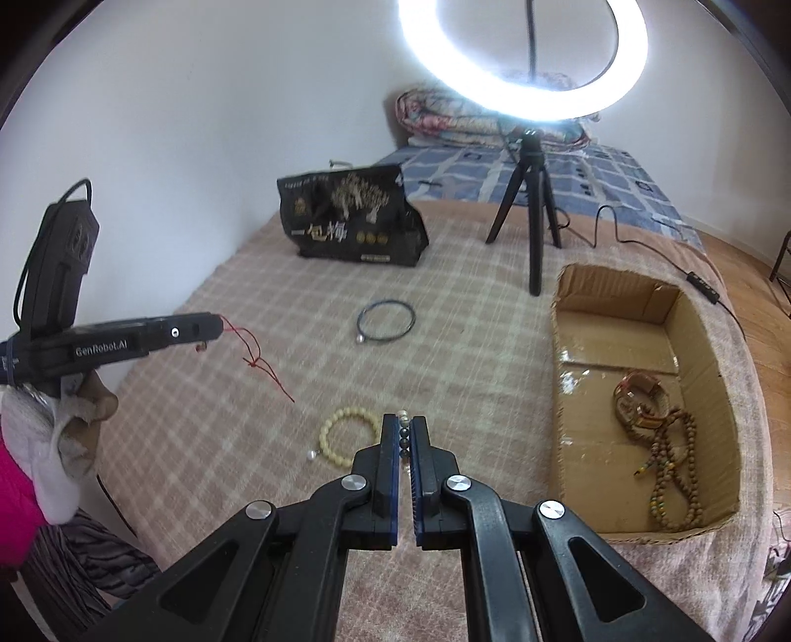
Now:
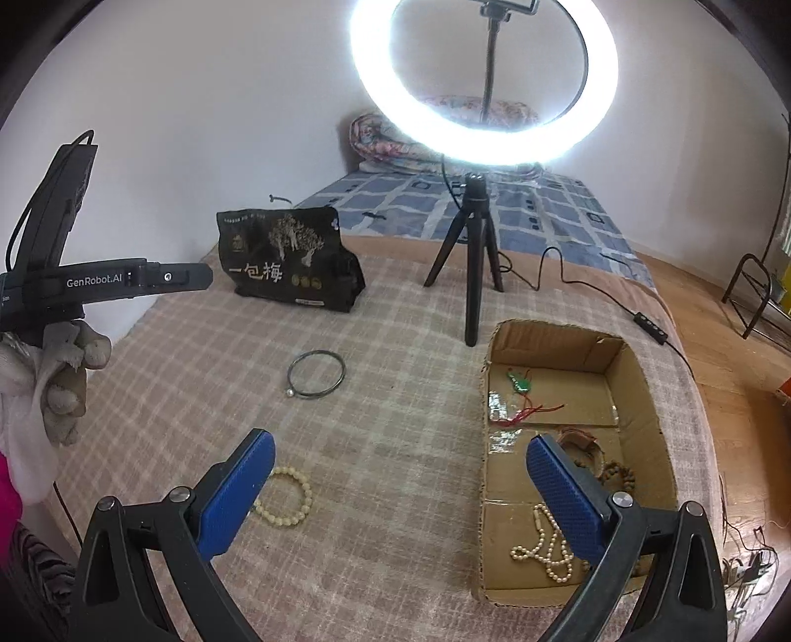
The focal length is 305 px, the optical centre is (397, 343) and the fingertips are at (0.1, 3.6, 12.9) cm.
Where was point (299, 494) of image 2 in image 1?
[369, 434]
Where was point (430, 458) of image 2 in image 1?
[503, 396]
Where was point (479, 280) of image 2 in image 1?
[540, 232]
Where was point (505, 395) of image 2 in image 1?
[572, 338]
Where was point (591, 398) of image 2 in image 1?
[651, 346]
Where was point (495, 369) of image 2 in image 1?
[560, 314]
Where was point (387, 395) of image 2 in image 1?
[458, 339]
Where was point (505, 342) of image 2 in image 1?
[569, 287]
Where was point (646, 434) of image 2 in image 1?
[705, 381]
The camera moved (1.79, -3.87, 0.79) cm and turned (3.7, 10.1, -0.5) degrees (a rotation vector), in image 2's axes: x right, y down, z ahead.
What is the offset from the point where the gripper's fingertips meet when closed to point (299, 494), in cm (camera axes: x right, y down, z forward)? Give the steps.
Match in image 1: (369, 434)
Lens distortion: too large to triangulate
Depth by eye ≈ 24.1 cm
Right of the camera ≈ -8.9 cm
Down from the camera ≈ 13.7 cm
From the fingertips = (right, down, depth) - fingertips = (-8.9, 13.7, 24.1) - (0.1, 3.6, 12.9) = (-9.0, 10.1, 11.2) cm
Would the fingertips close on that exact spot? no
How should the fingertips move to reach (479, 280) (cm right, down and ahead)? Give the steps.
Match in image 1: (540, 232)
Lens distortion: too large to triangulate
Depth by eye ≈ 34.9 cm
Right of the camera ≈ 9.8 cm
Down from the camera ≈ -7.5 cm
From the fingertips = (right, down, depth) - fingertips = (9.8, -7.5, 34.9) - (0.1, 3.6, 12.9) = (9.7, -11.1, 22.0) cm
Would the fingertips close on that exact spot? no
